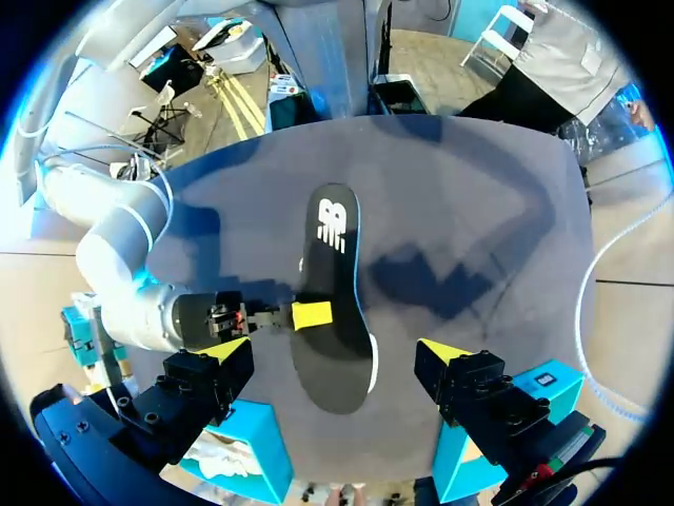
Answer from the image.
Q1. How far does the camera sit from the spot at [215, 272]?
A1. About 459 millimeters from the camera.

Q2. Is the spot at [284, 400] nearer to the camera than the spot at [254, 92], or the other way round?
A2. The spot at [284, 400] sits closer.

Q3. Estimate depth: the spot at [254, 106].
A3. About 1304 millimeters from the camera.

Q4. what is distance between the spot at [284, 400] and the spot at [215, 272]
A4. It comes to 335 millimeters.

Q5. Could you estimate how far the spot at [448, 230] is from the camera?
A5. 398 millimeters.

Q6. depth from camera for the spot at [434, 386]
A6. Looks like 75 millimeters.

